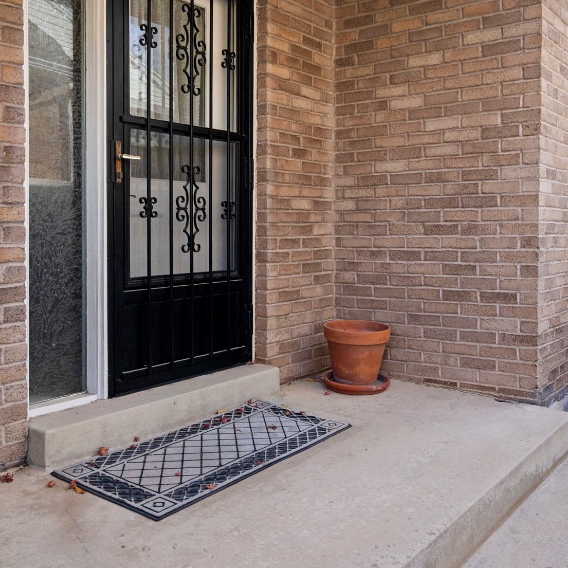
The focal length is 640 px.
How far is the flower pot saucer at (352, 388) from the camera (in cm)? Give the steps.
Opposite edges: (322, 382), (389, 385)
Physical span ~ 36.7 cm
Span in the image = sqrt((389 - 322)**2 + (385 - 382)**2) = 67 px
Depth = focal length * physical span / span in the image = 640 * 36.7 / 67 = 350.6 cm
